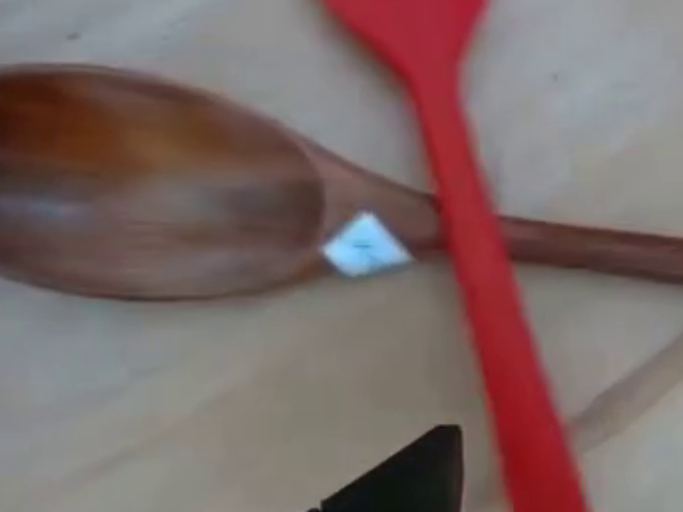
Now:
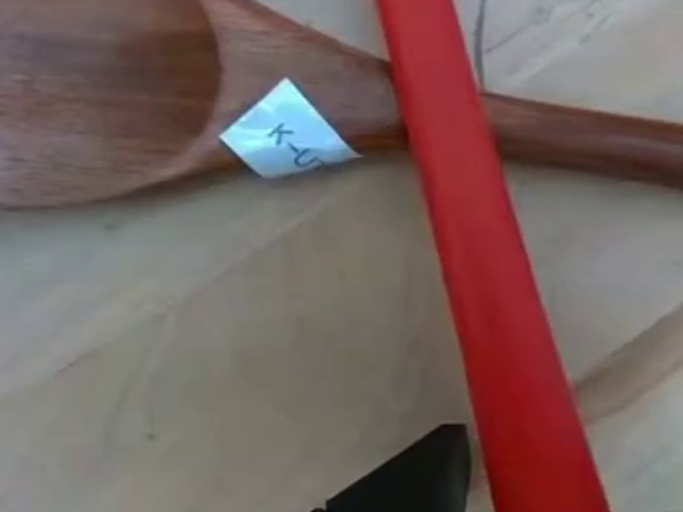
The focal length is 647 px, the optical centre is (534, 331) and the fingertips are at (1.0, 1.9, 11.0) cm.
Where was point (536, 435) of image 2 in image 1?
[539, 449]
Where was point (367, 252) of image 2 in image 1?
[417, 326]
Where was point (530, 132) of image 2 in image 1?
[532, 241]
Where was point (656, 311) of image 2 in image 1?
[627, 367]
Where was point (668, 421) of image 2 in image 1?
[638, 452]
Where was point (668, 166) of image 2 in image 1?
[631, 263]
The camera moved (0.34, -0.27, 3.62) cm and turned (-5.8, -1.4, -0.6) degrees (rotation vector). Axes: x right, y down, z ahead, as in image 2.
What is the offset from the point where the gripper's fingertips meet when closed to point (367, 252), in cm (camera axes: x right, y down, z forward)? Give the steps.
In image 1: (417, 326)
Lens distortion: small
Without the rotation = (417, 326) rotated by (5.8, 1.4, 0.6) degrees = (433, 259)
Shift in x = 433 - 367 = 66 px
Pixels from centre = 433 - 534 = -101 px
Depth = (focal length · move right - pixels from centre · move ahead) / shift = (647 · 0.34 - (-101) · 3.62) / 66 = (219.98 - (-365.62)) / 66 = 585.6 / 66 = 8.9 cm
Right of the camera = (x - centre x) · depth / focal length = (367 - 534) · 8.9 / 647 = -2.3 cm
Down from the camera = (y - centre y) · depth / focal length = (252 - 331) · 8.9 / 647 = -1.1 cm
Offset = (right, down, depth) - fingertips = (-2.3, -1.1, 8.9) - (1.0, 1.9, 11.0) = (-3.3, -3.0, -2.1) cm
Is that point where the fingertips would close? no
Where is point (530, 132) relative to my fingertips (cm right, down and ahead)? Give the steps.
In image 1: (532, 241)
Lens distortion: small
Without the rotation = (532, 241) rotated by (5.8, 1.4, 0.6) degrees = (549, 173)
Shift in y = 173 - 132 = 41 px
Pixels from centre = 173 - 331 = -158 px
Depth = (focal length · move down - pixels from centre · move ahead) / shift = (647 · (-0.27) - (-158) · 3.62) / 41 = (-174.69 - (-571.96)) / 41 = 397.27 / 41 = 9.7 cm
Right of the camera = (x - centre x) · depth / focal length = (530 - 534) · 9.7 / 647 = -0.1 cm
Down from the camera = (y - centre y) · depth / focal length = (132 - 331) · 9.7 / 647 = -3.0 cm
Offset = (right, down, depth) - fingertips = (-0.1, -3.0, 9.7) - (1.0, 1.9, 11.0) = (-1.1, -4.9, -1.3) cm
Is that point where the fingertips would close? no
